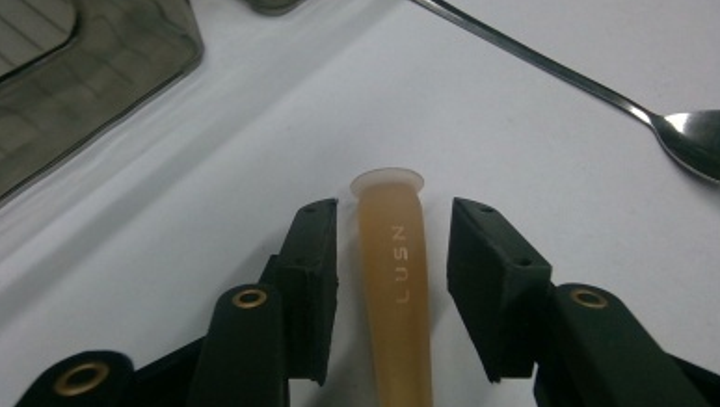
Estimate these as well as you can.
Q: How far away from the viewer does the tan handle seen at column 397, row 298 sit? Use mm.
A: 99 mm
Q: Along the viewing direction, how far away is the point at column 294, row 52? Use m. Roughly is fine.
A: 0.15 m
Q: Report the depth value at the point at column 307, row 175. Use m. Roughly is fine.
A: 0.13 m
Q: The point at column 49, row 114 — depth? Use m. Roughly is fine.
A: 0.11 m
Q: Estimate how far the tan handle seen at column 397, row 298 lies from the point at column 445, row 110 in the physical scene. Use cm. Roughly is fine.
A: 8 cm
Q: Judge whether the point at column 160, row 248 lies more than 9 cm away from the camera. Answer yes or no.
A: yes
